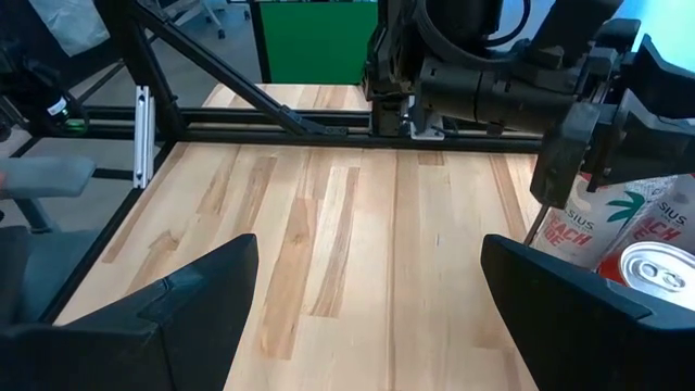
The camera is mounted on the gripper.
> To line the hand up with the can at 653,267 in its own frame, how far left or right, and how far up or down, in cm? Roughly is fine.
18 centimeters right / 7 centimeters down
